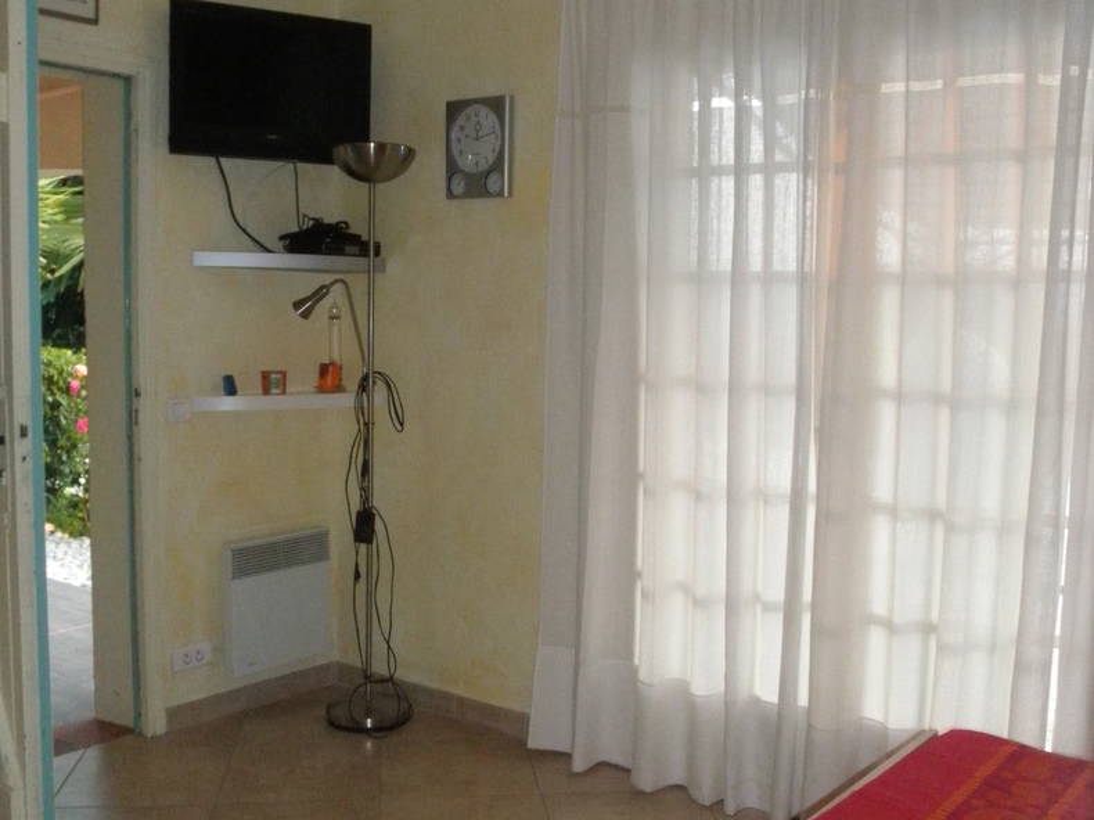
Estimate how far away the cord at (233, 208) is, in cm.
385.4
